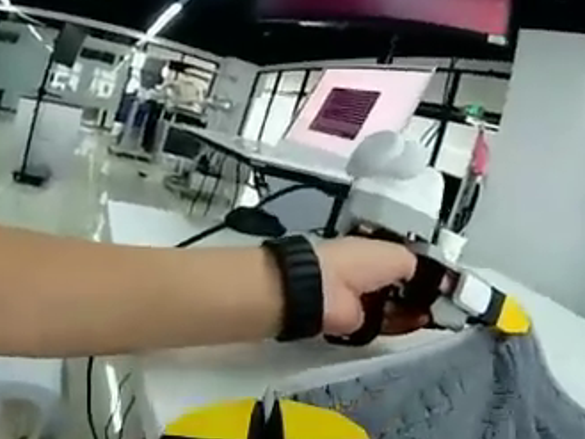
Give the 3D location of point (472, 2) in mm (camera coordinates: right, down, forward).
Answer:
(309, -362, 501)

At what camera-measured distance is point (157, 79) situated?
205.33 inches

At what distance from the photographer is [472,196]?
2696 millimetres

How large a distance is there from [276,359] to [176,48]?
6.01 metres

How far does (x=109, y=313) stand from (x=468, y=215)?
2971 millimetres

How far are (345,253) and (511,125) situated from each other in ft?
9.71

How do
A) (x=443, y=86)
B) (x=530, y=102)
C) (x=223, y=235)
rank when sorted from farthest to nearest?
(x=443, y=86) → (x=530, y=102) → (x=223, y=235)

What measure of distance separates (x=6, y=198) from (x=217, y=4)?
11.898 ft

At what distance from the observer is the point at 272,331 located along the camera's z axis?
0.20 m

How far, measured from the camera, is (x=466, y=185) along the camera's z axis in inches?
106.27

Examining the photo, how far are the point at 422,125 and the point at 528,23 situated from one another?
182.2cm

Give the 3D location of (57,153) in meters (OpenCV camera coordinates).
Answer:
(-2.227, -0.650, 3.048)

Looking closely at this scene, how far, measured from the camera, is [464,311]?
23.8 cm

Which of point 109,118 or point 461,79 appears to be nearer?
point 461,79

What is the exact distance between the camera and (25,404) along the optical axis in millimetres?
222

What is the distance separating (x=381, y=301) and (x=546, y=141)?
2.83m

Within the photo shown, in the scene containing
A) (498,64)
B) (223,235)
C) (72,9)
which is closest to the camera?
(223,235)

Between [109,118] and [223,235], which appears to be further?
[109,118]

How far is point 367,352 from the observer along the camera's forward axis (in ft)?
0.92

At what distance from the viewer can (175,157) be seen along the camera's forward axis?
16.084 ft

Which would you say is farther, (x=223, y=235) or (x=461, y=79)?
(x=461, y=79)

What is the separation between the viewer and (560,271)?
6.969 feet

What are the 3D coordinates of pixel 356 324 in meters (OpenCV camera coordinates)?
(0.041, 0.066, 0.228)
